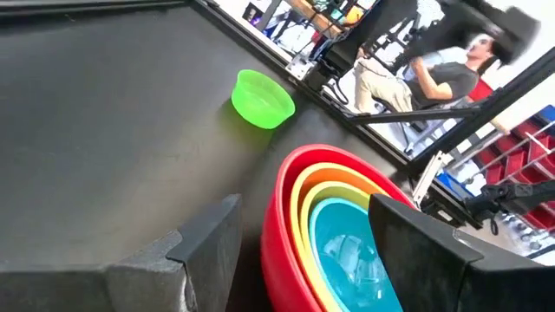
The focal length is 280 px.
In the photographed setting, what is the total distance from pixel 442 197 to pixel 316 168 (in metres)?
0.56

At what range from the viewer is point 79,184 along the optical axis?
0.840 feet

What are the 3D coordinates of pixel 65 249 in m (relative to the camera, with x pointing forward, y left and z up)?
(0.217, 0.168, -0.070)

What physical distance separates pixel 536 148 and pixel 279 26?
2.93 m

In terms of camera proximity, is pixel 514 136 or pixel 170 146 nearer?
pixel 170 146

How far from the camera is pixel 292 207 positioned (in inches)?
9.97

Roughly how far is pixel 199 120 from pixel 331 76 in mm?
397

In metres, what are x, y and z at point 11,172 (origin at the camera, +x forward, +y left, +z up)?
(0.231, 0.223, -0.011)

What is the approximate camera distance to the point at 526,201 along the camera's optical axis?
66.4cm

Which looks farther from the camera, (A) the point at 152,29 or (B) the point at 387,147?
(B) the point at 387,147

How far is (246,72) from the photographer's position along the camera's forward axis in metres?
0.51

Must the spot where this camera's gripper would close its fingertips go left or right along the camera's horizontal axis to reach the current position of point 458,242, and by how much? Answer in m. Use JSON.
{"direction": "right", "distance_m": 0.032}

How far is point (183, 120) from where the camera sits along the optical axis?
15.71 inches

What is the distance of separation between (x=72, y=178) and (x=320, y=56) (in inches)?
22.23

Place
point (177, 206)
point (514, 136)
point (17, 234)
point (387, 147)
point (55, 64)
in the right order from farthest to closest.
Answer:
1. point (514, 136)
2. point (387, 147)
3. point (55, 64)
4. point (177, 206)
5. point (17, 234)

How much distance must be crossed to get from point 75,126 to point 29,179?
0.08 meters

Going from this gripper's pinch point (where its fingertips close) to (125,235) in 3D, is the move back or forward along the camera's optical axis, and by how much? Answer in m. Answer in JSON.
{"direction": "forward", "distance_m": 0.140}

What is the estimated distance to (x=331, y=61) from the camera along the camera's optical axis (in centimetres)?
66.4

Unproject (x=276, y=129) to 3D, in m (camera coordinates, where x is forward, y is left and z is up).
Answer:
(0.532, 0.007, 0.056)

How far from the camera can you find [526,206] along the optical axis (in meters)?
0.67

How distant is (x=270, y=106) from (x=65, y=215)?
1.279 ft

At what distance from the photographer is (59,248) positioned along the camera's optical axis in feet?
0.71

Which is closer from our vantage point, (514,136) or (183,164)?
(183,164)

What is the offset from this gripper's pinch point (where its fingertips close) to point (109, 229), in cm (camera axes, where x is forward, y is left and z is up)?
(13.6, 16.0, -4.3)

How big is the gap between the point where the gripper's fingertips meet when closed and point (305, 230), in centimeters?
15.5

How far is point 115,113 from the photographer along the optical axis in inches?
13.27

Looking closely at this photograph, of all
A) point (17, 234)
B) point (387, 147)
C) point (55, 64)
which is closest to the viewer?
point (17, 234)
